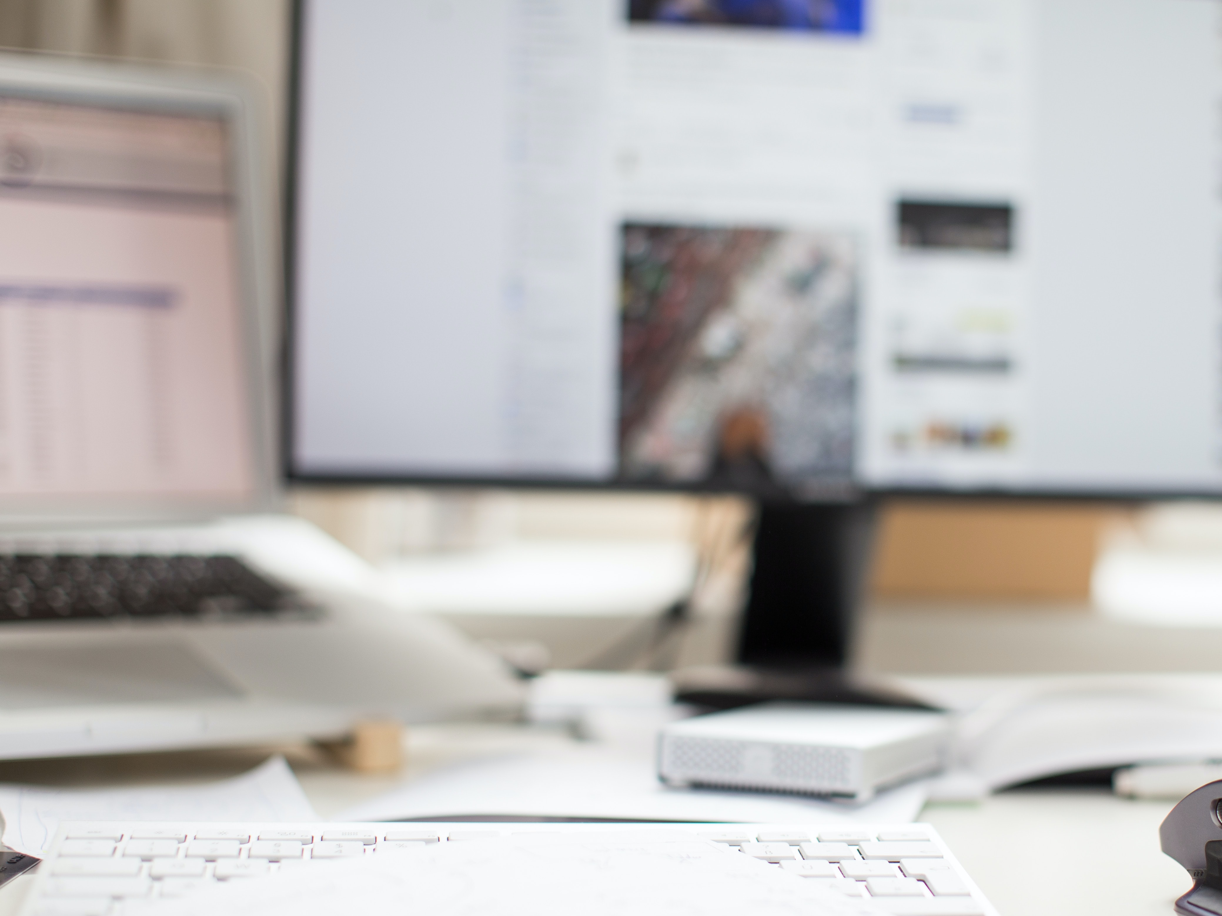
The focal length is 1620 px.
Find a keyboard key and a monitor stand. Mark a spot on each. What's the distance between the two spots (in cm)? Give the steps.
Keyboard key: at (933, 907), depth ≈ 54.6 cm
Monitor stand: at (800, 616), depth ≈ 97.2 cm
Difference across the image ≈ 9.0 cm
Depth difference = 97.2 - 54.6 = 42.6 cm
Straight-line distance = √(difference across the image² + depth difference²) = √(9.0² + 42.6²) = 43.5 cm
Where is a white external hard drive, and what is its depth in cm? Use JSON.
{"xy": [805, 749], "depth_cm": 70.7}
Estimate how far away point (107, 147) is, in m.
0.863
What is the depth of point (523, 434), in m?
0.894
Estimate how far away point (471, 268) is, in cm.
88.8
